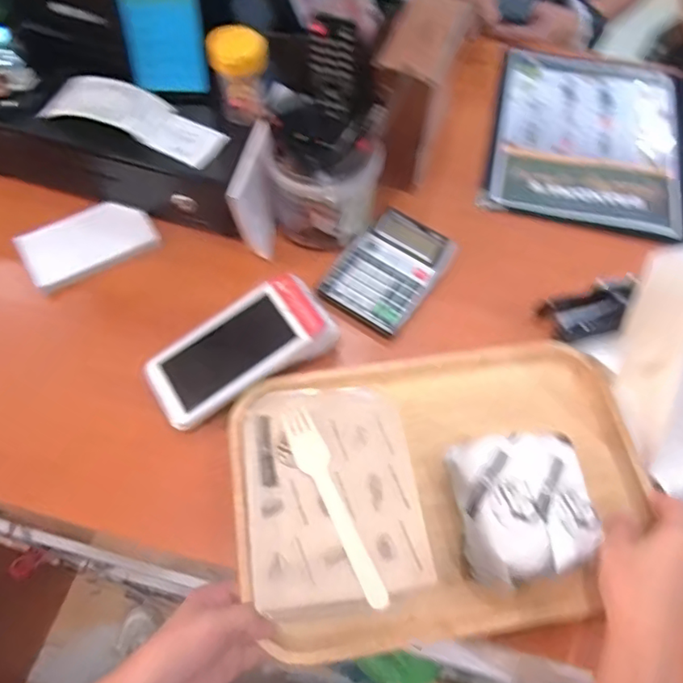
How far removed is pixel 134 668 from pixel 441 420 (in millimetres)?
303

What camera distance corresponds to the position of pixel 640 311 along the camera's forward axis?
1.494 feet

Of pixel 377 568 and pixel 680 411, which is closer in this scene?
pixel 377 568

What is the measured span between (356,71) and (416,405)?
31.3 cm

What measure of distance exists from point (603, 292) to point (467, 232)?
6.66 inches

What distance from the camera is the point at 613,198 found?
0.663 m

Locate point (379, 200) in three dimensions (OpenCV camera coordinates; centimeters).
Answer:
(4.2, -15.3, 61.4)

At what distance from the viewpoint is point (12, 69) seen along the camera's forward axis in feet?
1.879

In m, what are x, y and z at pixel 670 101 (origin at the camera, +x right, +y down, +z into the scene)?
(0.434, -0.317, 0.746)

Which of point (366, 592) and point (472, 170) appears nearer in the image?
point (366, 592)

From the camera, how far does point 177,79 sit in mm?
584

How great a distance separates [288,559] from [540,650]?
0.215 metres

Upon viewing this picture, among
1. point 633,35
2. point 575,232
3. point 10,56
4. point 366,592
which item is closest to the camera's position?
point 366,592

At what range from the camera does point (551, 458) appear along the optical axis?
0.457 m

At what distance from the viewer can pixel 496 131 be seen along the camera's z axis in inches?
28.49

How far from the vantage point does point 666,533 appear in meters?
0.391

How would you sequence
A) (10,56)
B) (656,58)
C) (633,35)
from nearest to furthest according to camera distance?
(10,56)
(656,58)
(633,35)

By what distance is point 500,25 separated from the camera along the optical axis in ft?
2.636

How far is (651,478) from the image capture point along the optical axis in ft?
1.582

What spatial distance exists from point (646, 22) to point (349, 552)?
1361 millimetres

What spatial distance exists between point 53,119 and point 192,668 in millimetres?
521

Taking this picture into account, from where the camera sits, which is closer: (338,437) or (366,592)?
(366,592)

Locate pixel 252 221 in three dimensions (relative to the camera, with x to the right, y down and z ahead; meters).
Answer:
(-0.090, -0.120, 0.568)
